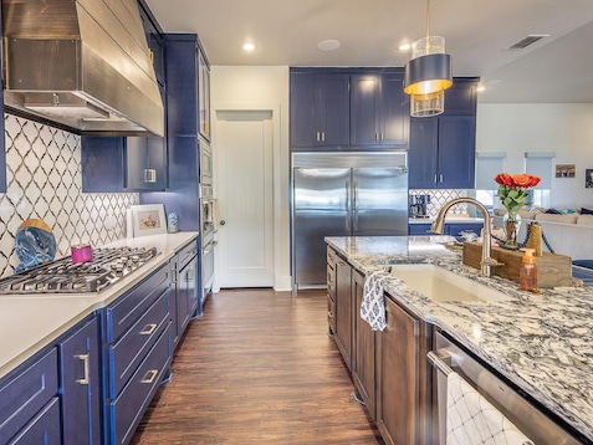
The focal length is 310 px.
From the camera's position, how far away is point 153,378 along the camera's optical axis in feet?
5.78

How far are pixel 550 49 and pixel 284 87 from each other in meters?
3.28

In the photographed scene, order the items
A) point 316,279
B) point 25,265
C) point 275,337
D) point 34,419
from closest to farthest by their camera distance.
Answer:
point 34,419, point 25,265, point 275,337, point 316,279

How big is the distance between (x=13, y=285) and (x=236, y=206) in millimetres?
3010

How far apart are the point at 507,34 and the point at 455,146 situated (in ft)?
5.00

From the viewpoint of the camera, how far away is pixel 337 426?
1.87 meters

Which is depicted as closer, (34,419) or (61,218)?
(34,419)

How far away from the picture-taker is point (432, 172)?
4674 millimetres

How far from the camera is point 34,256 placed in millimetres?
1508

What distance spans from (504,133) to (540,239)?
22.5 ft

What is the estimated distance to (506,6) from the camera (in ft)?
9.45

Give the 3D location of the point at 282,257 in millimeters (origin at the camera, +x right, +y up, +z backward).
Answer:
(-220, -466, -4195)

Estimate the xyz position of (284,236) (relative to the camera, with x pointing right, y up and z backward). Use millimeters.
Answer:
(-202, -180, -4176)

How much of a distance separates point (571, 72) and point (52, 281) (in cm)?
709

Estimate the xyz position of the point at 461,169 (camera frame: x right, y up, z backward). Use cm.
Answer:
(234, 79, -474)

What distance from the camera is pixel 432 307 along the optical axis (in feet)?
3.94

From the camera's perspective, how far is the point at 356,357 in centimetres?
204

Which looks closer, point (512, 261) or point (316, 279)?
point (512, 261)

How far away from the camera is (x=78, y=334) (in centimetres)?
107

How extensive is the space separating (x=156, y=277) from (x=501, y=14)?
3757 millimetres

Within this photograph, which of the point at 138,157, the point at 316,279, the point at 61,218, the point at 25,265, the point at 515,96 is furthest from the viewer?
the point at 515,96

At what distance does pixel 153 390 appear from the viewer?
178 centimetres

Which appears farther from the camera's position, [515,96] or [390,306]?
[515,96]
